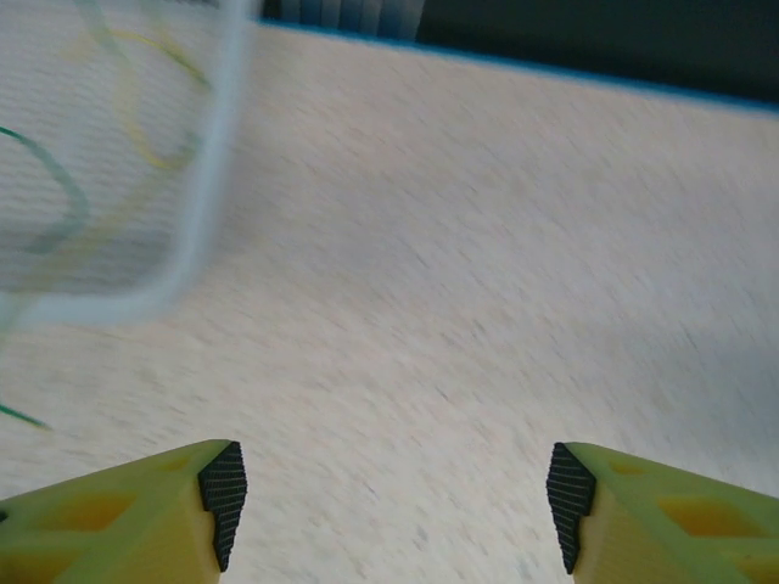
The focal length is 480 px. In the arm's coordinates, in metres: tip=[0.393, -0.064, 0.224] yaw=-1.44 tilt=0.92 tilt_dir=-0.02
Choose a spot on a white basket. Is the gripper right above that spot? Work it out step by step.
White basket: pixel (128, 254)
Spot straight below the gripper: (329, 496)
Offset right in the image ~ -0.144 m
Offset up in the image ~ 0.146 m
Image right, in the arm's axes = (cos(yaw), sin(yaw)) = (cos(-1.44), sin(-1.44)) = (0.130, -0.991)
Image up, in the arm's axes = (-sin(yaw), cos(yaw)) = (0.991, 0.130)
Move = offset right * image right + offset up * image up = -0.144 * (0.130, -0.991) + 0.146 * (0.991, 0.130) = (0.126, 0.162) m
Goal = tip + move = (0.393, -0.064) + (0.126, 0.162) = (0.519, 0.098) m
Distance to move = sqrt(0.126**2 + 0.162**2) = 0.205 m
Lined up (within 0.02 m)? 0.205 >= 0.02, so no
